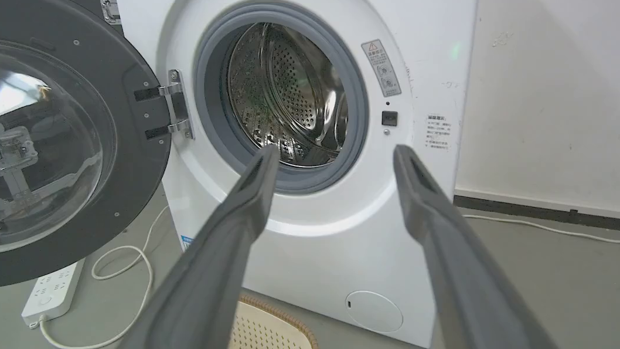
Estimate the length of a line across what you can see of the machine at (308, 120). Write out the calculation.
Physical size ≈ 58.0 cm
Edges: (41, 90), (459, 138)
Apparent size = √((459 - 41)² + (138 - 90)²) = 421 px
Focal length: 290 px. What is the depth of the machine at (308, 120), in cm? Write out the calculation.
Depth = focal length × physical size / apparent size = 290 × 58.0 / 421 = 40.0 cm
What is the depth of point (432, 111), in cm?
37.4
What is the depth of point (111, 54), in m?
0.45
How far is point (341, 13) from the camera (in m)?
0.39
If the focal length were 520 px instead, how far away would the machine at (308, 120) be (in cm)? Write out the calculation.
Depth = focal length × physical size / apparent size = 520 × 58.0 / 421 = 71.6 cm
